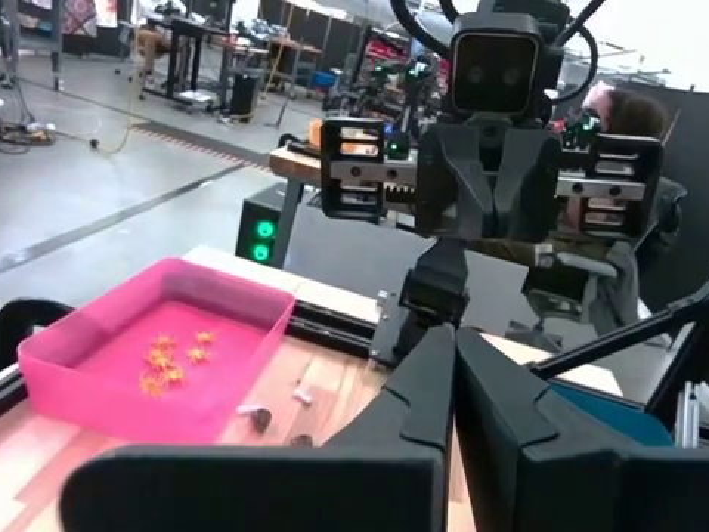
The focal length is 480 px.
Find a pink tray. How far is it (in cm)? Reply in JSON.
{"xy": [64, 371], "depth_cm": 41.4}
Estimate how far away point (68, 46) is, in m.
5.467
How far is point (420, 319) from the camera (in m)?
0.664
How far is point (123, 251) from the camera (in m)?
2.473
